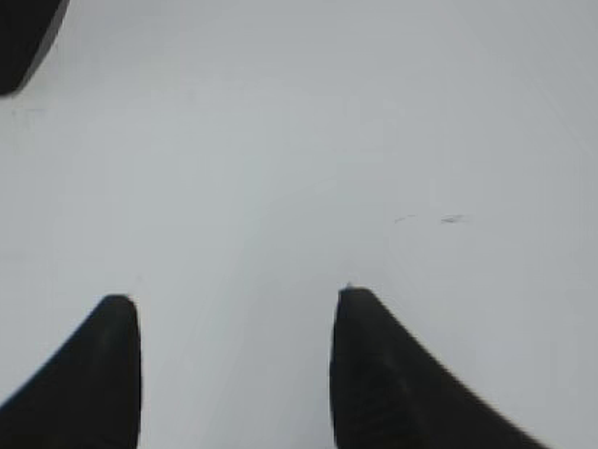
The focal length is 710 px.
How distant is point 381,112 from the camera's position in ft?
1.43

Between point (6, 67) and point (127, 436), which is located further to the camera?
point (6, 67)

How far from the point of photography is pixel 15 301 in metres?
0.35

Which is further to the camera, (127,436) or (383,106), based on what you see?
(383,106)

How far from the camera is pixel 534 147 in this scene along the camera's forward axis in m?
0.43

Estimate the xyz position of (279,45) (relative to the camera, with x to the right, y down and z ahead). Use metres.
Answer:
(-0.013, -0.116, 0.458)

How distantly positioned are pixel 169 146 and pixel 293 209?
8.2 cm

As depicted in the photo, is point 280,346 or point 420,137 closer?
point 280,346

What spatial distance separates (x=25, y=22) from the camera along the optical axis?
1.357 ft

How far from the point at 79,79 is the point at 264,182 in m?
0.14

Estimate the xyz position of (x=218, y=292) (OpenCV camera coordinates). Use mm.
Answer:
(-41, 35, 361)

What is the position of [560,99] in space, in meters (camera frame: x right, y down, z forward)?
(0.163, -0.078, 0.458)

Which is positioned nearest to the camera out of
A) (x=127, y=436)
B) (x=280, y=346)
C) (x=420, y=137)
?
(x=127, y=436)

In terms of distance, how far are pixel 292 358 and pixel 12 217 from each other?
0.543 feet

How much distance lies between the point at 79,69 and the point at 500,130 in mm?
260

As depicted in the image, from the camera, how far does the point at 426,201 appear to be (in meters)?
0.41

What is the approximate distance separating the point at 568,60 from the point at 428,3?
0.322 ft

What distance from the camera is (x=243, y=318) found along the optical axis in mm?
354

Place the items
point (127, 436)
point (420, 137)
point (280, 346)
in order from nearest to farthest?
1. point (127, 436)
2. point (280, 346)
3. point (420, 137)

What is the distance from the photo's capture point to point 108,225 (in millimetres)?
374

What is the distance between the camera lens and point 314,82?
17.50 inches

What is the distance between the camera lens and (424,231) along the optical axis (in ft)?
1.29

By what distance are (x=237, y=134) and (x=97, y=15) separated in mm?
133
